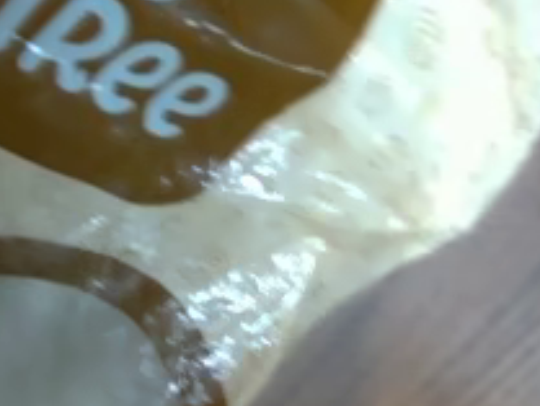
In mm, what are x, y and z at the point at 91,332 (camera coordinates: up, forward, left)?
(-15, 97, 21)

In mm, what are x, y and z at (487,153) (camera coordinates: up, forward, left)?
(7, 121, -31)

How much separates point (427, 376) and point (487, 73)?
0.060 m

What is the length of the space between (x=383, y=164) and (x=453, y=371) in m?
0.059

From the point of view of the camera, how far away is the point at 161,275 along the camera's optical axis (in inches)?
3.93

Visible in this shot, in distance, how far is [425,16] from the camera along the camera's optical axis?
0.330 feet

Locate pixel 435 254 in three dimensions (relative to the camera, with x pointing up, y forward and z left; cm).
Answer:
(-0.9, 13.7, -2.7)

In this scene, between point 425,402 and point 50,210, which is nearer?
point 50,210

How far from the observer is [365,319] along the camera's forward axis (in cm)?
13.8

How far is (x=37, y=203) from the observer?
8.6 cm

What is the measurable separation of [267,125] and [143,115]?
0.015 m

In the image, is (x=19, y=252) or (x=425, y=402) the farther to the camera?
(x=425, y=402)

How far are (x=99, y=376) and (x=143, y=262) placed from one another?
0.015 m

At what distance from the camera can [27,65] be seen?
0.247 feet

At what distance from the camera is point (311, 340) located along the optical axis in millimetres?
136

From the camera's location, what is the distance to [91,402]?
0.101 m

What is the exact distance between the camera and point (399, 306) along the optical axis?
0.140m

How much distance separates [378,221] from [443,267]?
2.8 centimetres

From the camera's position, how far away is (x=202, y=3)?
0.081m
